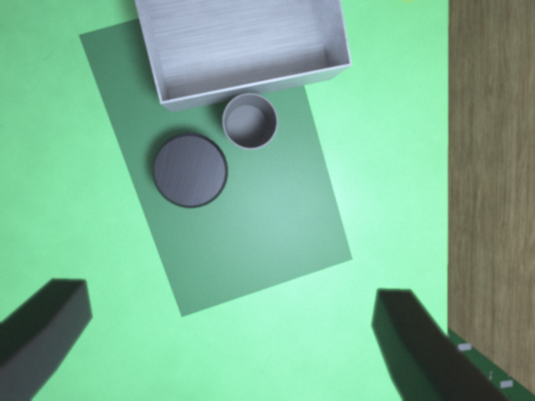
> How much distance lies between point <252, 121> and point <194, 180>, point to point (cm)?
9.9 cm
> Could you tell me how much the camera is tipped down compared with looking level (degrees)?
80 deg
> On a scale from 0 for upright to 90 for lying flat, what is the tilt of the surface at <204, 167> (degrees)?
90 deg
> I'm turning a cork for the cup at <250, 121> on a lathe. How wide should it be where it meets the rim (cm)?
5.4 cm
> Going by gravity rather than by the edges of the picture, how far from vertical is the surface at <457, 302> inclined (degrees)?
0 deg
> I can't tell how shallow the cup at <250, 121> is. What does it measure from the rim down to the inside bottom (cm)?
6.1 cm
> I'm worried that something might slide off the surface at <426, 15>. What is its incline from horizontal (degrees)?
0 deg
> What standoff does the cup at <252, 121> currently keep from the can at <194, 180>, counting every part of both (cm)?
1.4 cm
